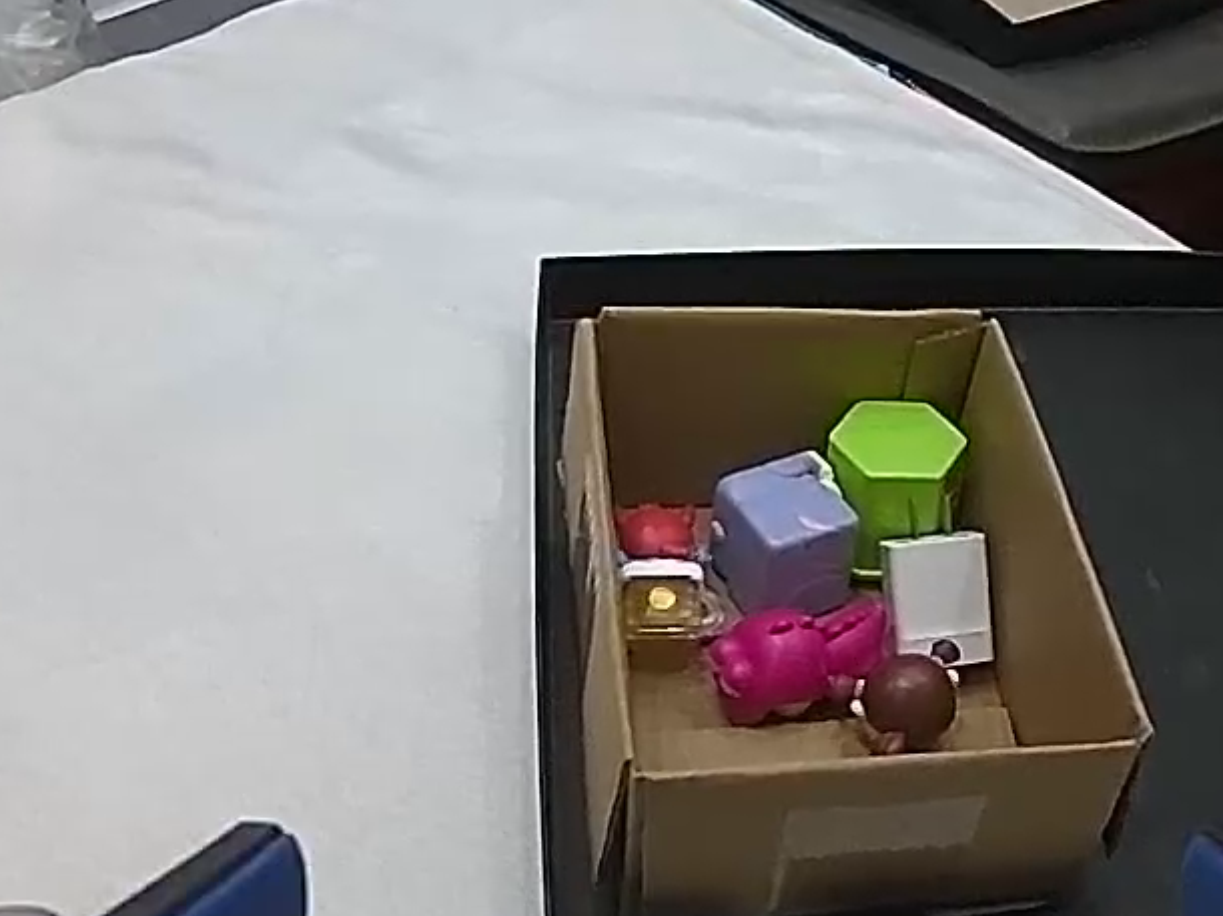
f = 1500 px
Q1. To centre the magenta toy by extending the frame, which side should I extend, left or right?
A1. Right.

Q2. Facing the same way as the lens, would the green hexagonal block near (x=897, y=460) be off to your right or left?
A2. Right.

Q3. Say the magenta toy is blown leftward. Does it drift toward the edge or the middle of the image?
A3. The middle.

